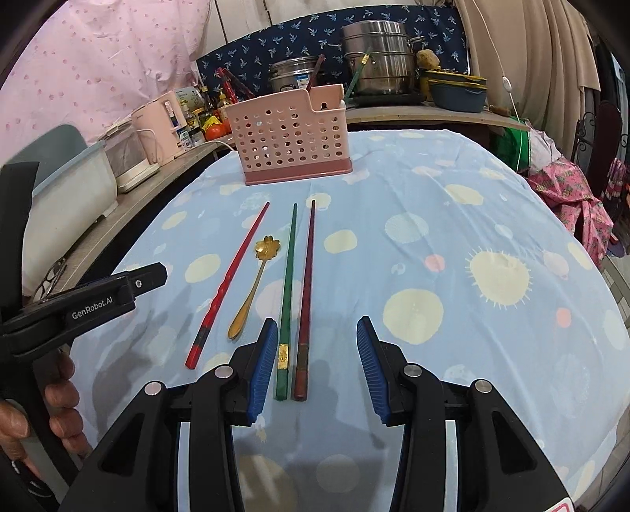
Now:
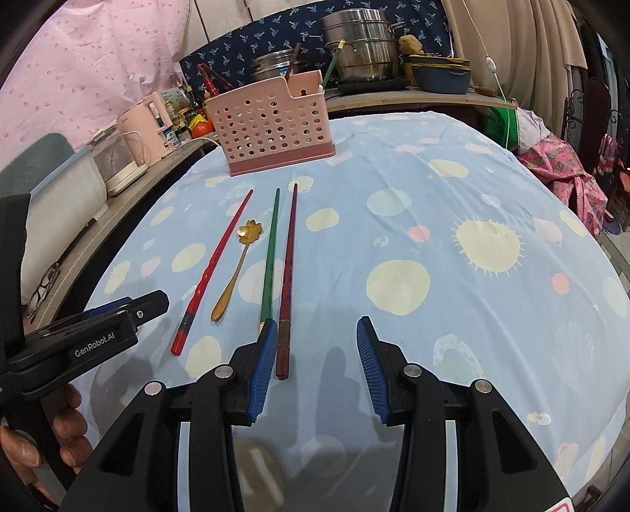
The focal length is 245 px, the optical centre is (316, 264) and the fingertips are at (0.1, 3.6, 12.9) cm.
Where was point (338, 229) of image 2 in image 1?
[356, 252]
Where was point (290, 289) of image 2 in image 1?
[309, 312]
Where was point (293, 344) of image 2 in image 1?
[310, 367]
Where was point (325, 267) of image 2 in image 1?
[343, 291]
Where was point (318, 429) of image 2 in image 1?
[331, 447]
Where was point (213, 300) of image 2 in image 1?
[229, 316]
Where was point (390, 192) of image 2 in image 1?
[407, 217]
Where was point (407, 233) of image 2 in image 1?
[423, 262]
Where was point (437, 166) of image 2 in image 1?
[453, 191]
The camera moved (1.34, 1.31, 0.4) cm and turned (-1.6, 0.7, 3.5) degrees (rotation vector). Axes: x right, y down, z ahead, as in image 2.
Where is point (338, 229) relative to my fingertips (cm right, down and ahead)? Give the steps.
Match in image 1: (356, 252)
Lens distortion: small
Corrected for the turn = (356, 252) rotated by (1.6, -0.7, -3.5) degrees = (352, 243)
Shift in x = 352 - 338 = 14 px
Pixels from centre = 352 - 316 = 36 px
Depth = (focal length * move right - pixels from centre * move ahead) / shift = (245 * 1.34 - 36 * 0.4) / 14 = (328.3 - 14.4) / 14 = 313.9 / 14 = 22.4 cm
Right of the camera = (x - centre x) * depth / focal length = (338 - 316) * 22.4 / 245 = 2.0 cm
Down from the camera = (y - centre y) * depth / focal length = (229 - 264) * 22.4 / 245 = -3.2 cm
From the fingertips = (right, down, depth) - fingertips = (2.0, -3.2, 22.4) - (0.1, 3.6, 12.9) = (1.9, -6.8, 9.5) cm
Would the fingertips close on that exact spot? no
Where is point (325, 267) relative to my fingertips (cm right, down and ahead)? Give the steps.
Match in image 1: (343, 291)
Lens distortion: small
Corrected for the turn = (343, 291) rotated by (1.6, -0.7, -3.5) degrees = (341, 282)
Shift in x = 341 - 325 = 16 px
Pixels from centre = 341 - 316 = 25 px
Depth = (focal length * move right - pixels from centre * move ahead) / shift = (245 * 1.34 - 25 * 0.4) / 16 = (328.3 - 10) / 16 = 318.3 / 16 = 19.9 cm
Right of the camera = (x - centre x) * depth / focal length = (325 - 316) * 19.9 / 245 = 0.7 cm
Down from the camera = (y - centre y) * depth / focal length = (267 - 264) * 19.9 / 245 = 0.2 cm
From the fingertips = (right, down, depth) - fingertips = (0.7, 0.2, 19.9) - (0.1, 3.6, 12.9) = (0.6, -3.4, 7.0) cm
Would the fingertips close on that exact spot? no
